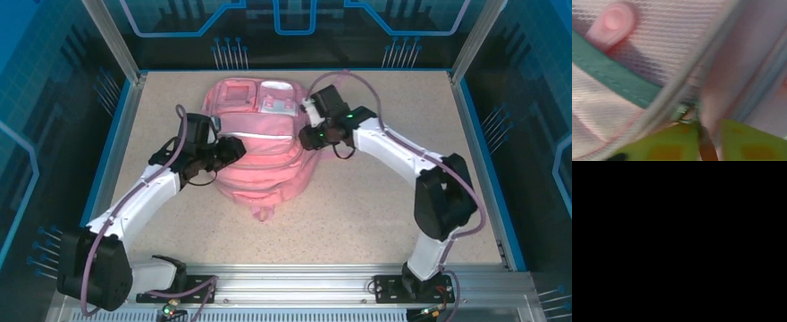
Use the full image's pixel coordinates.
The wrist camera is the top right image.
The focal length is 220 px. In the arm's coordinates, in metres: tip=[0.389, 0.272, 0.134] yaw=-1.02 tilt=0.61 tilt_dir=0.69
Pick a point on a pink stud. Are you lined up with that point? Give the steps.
Pink stud: at (612, 21)
Spot straight below the gripper: (710, 129)
Offset right in the image ≈ -0.034 m
Offset up in the image ≈ 0.043 m
Image right, in the arm's axes = (cos(yaw), sin(yaw)) = (cos(-1.02), sin(-1.02)) = (0.523, -0.852)
Image up, in the arm's axes = (-sin(yaw), cos(yaw)) = (0.852, 0.523)
Move = offset right · image right + offset up · image up = -0.034 · (0.523, -0.852) + 0.043 · (0.852, 0.523) = (0.019, 0.051) m
Target = tip + move = (0.389, 0.272) + (0.019, 0.051) = (0.408, 0.323) m
Length of the move = √(0.019² + 0.051²) = 0.054 m
Lined up (within 0.02 m)? 0.054 ≥ 0.02, so no
